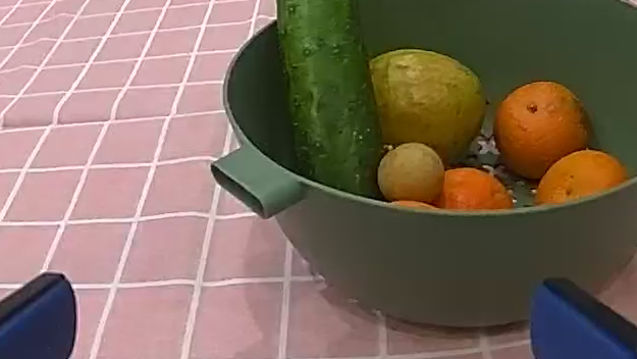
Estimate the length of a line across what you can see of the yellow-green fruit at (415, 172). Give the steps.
Physical span ≈ 2.4 cm
Opposite edges: (378, 170), (443, 174)
Apparent span = √((443 − 378)² + (174 − 170)²) = 65 px
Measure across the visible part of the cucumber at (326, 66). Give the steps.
Physical span ≈ 3.5 cm
Opposite edges: (284, 73), (366, 60)
Apparent span = √((366 − 284)² + (73 − 60)²) = 83 px
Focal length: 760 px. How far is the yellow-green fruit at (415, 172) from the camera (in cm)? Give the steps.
Depth = focal length × physical span ÷ apparent span = 760 × 2.4 ÷ 65 = 28.1 cm
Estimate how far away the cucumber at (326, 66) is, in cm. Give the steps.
Depth = focal length × physical span ÷ apparent span = 760 × 3.5 ÷ 83 = 32.0 cm
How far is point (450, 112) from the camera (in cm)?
33.2
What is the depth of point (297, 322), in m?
0.295
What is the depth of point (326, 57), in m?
0.315
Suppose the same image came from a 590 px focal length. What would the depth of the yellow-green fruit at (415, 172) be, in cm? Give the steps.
Depth = focal length × physical span ÷ apparent span = 590 × 2.4 ÷ 65 = 21.8 cm
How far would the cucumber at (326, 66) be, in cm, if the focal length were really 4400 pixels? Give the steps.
Depth = focal length × physical span ÷ apparent span = 4400 × 3.5 ÷ 83 = 185.5 cm
